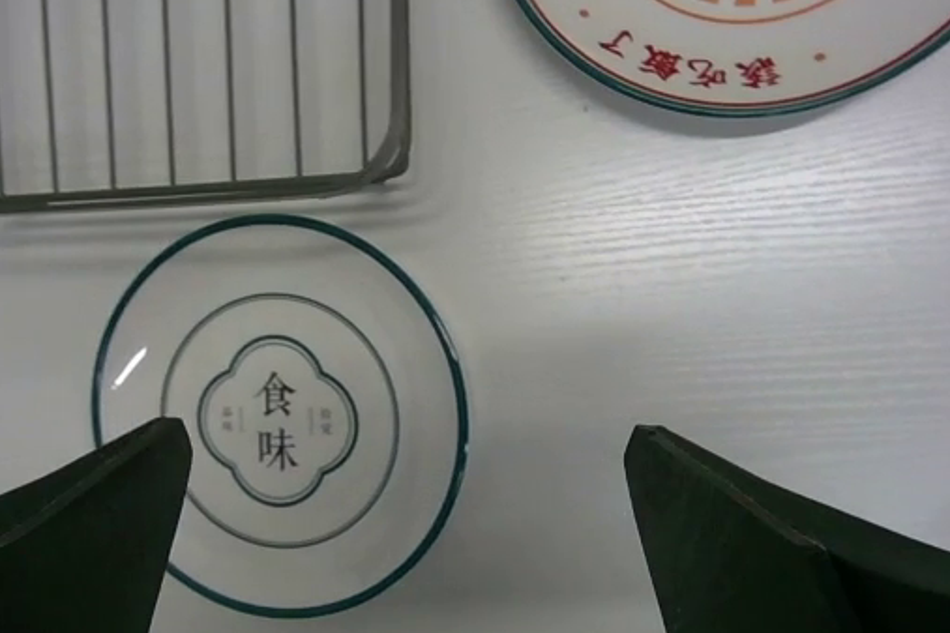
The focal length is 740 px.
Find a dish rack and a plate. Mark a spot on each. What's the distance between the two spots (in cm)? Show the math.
Dish rack: at (23, 44), depth: about 36.1 cm
Plate: at (270, 330), depth: about 33.7 cm
Offset in the image plane: about 19.1 cm
Depth offset = 36.1 - 33.7 = 2.4 cm
Total distance = sqrt(offset in the image plane^2 + depth offset^2) = sqrt(19.1^2 + 2.4^2) = 19.3 cm
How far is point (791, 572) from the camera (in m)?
0.09
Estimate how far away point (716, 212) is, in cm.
29.1
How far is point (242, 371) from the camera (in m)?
0.34
